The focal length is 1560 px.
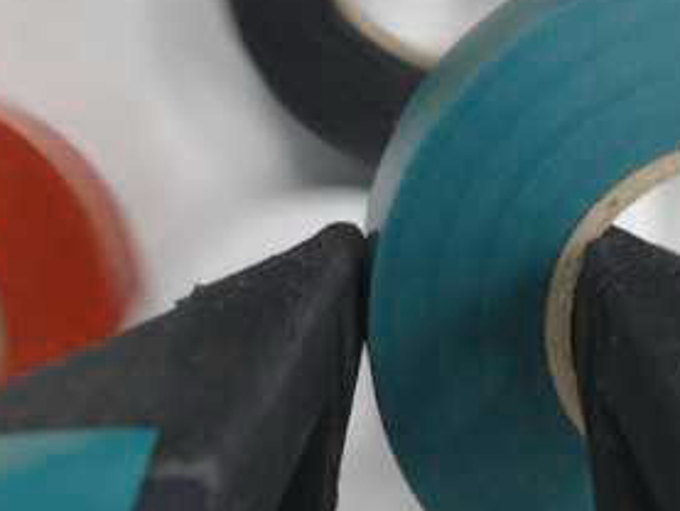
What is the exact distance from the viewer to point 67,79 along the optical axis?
26.2 centimetres

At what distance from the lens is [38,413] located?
0.102 meters

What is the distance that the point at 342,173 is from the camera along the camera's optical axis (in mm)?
256

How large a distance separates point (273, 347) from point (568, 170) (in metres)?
0.033

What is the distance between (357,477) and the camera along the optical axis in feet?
0.816

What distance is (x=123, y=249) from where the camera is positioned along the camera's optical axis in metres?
0.257

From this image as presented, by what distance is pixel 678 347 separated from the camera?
0.102m

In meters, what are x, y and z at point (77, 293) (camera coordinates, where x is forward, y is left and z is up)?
(0.247, 0.041, -0.006)

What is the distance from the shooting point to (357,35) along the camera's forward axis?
0.781ft

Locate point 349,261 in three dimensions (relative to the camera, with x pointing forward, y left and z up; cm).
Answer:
(13.7, -0.1, -0.1)

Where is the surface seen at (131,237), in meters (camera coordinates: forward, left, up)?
(0.261, 0.035, 0.003)

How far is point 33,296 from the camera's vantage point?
0.814 feet

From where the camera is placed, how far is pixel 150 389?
10.2cm

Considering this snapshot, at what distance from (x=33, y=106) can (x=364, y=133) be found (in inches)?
2.41

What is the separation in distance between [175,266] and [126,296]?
0.012 m
